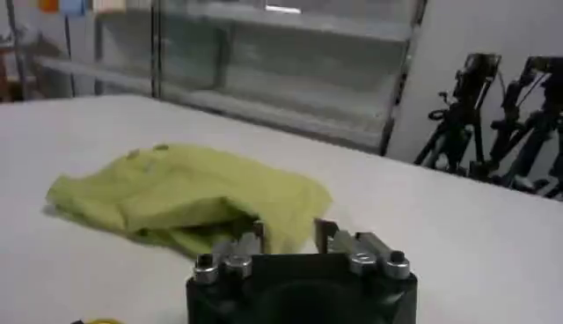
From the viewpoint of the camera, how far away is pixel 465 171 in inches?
40.89

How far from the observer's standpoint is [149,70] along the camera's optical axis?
5.638ft

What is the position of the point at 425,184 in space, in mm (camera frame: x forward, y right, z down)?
(513, 248, 30)

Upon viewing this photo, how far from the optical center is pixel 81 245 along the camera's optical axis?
0.255 meters

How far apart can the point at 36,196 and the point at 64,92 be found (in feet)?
7.919

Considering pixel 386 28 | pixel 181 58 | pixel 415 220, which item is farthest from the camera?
pixel 181 58

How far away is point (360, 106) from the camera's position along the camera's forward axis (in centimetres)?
141.2

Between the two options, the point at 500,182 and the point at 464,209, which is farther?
the point at 500,182

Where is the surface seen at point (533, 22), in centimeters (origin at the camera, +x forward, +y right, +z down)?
(125.8, 108.2, -63.1)

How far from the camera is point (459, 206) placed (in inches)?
17.69

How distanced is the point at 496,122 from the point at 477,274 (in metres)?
0.923

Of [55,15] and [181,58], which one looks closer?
[181,58]

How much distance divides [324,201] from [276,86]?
1260 millimetres

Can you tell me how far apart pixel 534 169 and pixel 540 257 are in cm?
103.7

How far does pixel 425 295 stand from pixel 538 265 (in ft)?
0.582

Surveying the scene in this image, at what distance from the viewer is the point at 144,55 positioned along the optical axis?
5.850ft

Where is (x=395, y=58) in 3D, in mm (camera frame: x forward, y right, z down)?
(1297, 494, -487)

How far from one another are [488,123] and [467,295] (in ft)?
4.427

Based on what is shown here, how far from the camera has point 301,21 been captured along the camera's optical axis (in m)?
1.033

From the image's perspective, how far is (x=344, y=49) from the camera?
4.476ft

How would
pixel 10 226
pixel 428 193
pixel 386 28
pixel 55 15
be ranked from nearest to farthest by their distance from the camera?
pixel 10 226, pixel 428 193, pixel 386 28, pixel 55 15

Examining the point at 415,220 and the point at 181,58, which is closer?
the point at 415,220

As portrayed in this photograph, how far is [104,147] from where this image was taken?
46.1cm
